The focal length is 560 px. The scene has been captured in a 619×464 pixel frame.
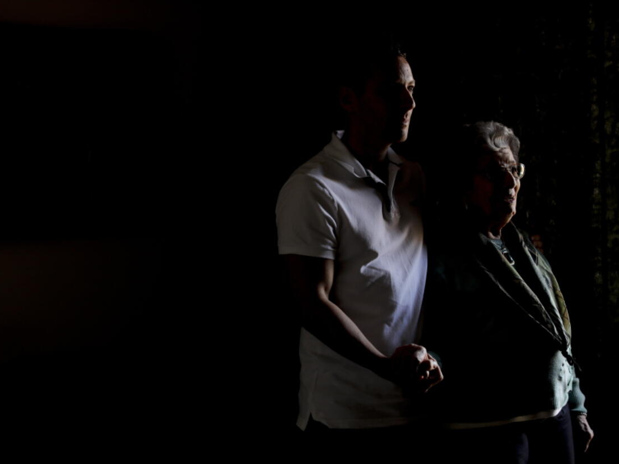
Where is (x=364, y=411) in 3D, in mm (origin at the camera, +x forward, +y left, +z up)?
(1463, -143, -468)

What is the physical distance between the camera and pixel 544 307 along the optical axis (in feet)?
5.11

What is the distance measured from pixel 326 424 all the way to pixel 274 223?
83cm

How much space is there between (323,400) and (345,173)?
611 millimetres

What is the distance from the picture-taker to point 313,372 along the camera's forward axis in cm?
154

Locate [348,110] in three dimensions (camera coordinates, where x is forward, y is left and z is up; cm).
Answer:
(162, -11, 35)

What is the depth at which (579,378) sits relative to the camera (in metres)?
1.95

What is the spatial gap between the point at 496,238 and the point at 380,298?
421 millimetres

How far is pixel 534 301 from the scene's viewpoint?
4.95 feet

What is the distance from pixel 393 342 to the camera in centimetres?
148

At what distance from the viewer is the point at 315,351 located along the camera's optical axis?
155 centimetres

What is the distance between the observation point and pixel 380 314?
58.3 inches

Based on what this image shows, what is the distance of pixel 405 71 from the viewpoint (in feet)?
5.12

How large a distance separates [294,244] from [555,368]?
776mm

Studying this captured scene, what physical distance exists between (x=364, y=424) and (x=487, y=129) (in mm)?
890

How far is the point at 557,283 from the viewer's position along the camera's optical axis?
1792 millimetres

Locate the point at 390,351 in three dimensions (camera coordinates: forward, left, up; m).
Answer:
(1.48, -0.21, -0.31)

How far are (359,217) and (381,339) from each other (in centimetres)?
33
